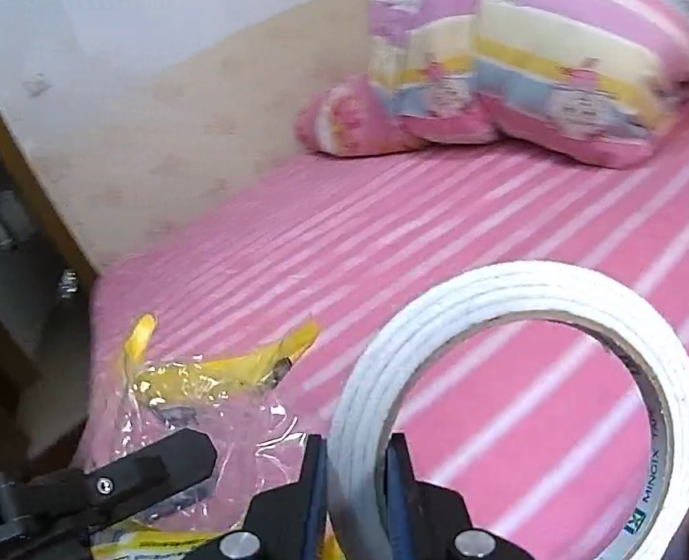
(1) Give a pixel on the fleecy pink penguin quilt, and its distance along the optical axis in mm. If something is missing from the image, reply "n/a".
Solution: n/a
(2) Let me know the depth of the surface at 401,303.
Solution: approx. 567mm
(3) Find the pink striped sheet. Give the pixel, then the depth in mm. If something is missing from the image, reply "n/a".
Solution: 515,235, 586mm
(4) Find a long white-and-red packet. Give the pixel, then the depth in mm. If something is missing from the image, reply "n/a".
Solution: n/a
